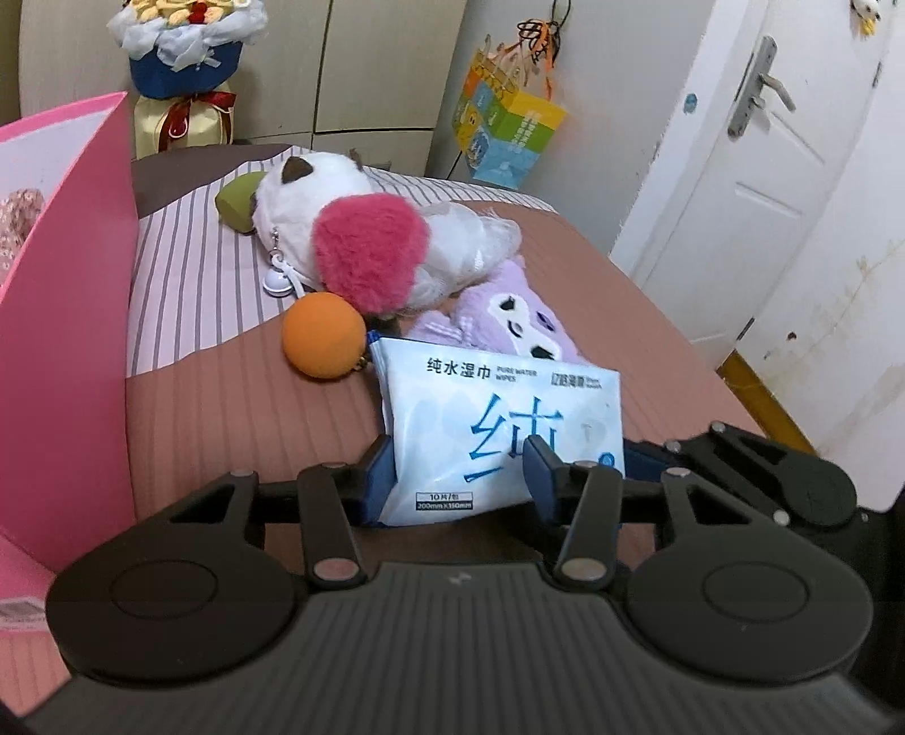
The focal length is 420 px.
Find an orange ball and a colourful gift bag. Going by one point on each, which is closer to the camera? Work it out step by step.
Orange ball: at (324, 334), depth ≈ 18.1 cm
Colourful gift bag: at (509, 136), depth ≈ 67.7 cm
Compare the depths: 18.1 < 67.7
Answer: orange ball
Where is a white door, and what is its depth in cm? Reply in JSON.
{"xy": [764, 170], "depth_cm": 67.7}
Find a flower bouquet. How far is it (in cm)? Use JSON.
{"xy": [181, 57], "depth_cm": 38.9}
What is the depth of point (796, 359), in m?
1.148
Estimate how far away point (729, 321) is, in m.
1.154
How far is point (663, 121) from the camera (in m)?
0.522
